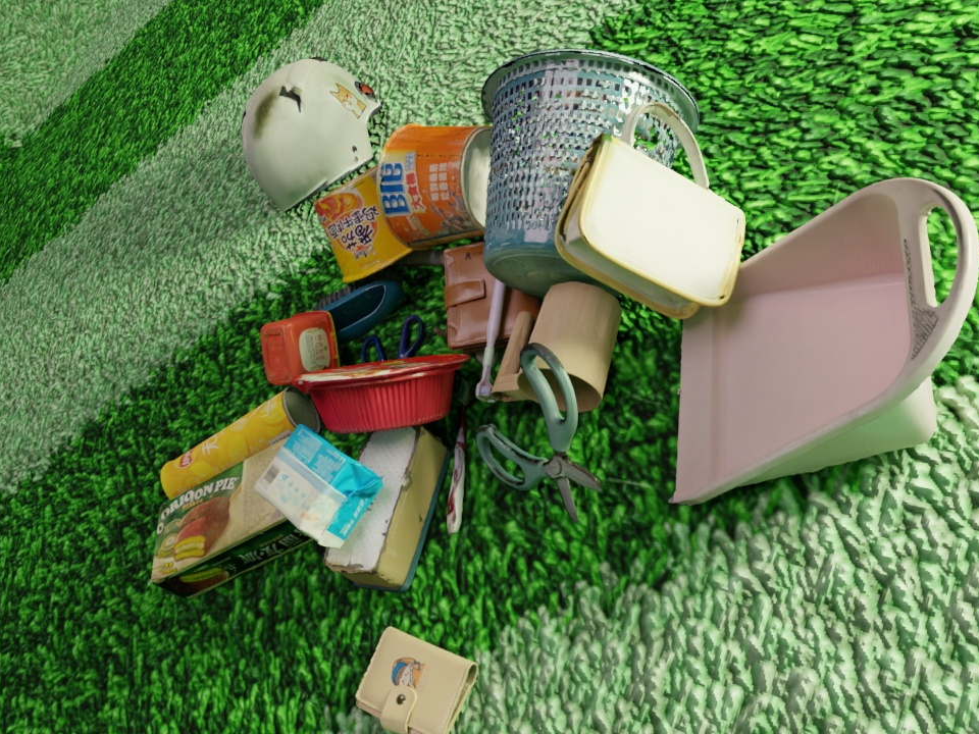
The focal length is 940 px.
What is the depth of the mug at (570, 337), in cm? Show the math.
Edges: (563, 282), (535, 401)
Actual span parallel to the image plane ≈ 12.1 cm
Span in pixels = √((563 - 535)² + (401 - 282)²) = 122 px
Depth = focal length × actual span / span in pixels = 940 × 12.1 / 122 = 93.2 cm
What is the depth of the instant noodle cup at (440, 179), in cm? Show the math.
Edges: (420, 124), (420, 249)
Actual span parallel to the image plane ≈ 14.5 cm
Span in pixels = 249 - 124 = 125 px
Depth = focal length × actual span / span in pixels = 940 × 14.5 / 125 = 109.0 cm
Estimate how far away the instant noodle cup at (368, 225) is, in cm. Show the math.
Edges: (343, 185), (379, 271)
Actual span parallel to the image plane ≈ 11.8 cm
Span in pixels = √((379 - 343)² + (271 - 185)²) = 93 px
Depth = focal length × actual span / span in pixels = 940 × 11.8 / 93 = 119.3 cm
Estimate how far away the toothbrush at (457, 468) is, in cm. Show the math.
Edges: (464, 382), (452, 535)
Actual span parallel to the image plane ≈ 16.1 cm
Span in pixels = √((464 - 452)² + (535 - 382)²) = 153 px
Depth = focal length × actual span / span in pixels = 940 × 16.1 / 153 = 98.9 cm
